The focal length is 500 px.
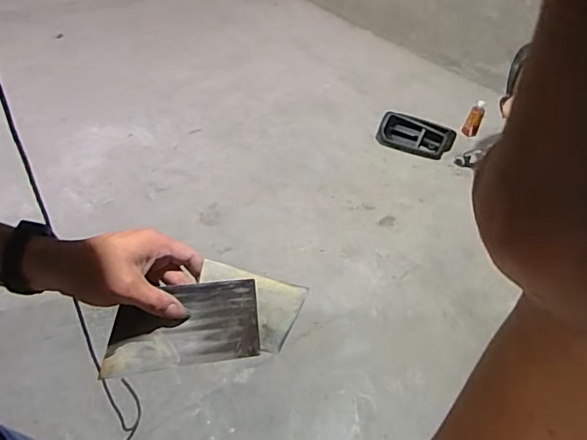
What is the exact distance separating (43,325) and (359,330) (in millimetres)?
984

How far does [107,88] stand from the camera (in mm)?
2295

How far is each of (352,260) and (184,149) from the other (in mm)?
869

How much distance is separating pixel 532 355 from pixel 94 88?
8.026 ft

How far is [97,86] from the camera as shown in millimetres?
2298

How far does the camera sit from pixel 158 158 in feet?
6.79

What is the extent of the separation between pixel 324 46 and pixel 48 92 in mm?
1450

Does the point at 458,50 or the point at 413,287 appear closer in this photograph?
the point at 413,287

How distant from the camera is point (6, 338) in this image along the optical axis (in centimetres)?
148.5

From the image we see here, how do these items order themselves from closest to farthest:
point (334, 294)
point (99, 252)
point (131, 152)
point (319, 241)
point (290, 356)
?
point (99, 252) < point (290, 356) < point (334, 294) < point (319, 241) < point (131, 152)

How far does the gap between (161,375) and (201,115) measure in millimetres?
1250

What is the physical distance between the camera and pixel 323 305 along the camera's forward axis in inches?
65.58

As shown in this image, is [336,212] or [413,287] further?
[336,212]

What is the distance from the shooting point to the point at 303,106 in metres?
2.40

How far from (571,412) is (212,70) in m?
2.61

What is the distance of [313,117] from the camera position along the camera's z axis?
2.36 metres

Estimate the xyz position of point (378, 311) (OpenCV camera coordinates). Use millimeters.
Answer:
(285, 307, 1661)

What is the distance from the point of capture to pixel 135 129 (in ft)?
7.05

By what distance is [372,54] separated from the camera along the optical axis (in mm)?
2757

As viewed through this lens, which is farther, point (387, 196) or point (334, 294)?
point (387, 196)

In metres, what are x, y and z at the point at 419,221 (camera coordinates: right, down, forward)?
(0.498, 0.007, 1.962)

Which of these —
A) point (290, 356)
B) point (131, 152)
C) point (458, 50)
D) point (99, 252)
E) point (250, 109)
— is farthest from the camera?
point (458, 50)

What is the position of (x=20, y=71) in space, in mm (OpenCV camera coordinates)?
(-1243, -676, 2251)
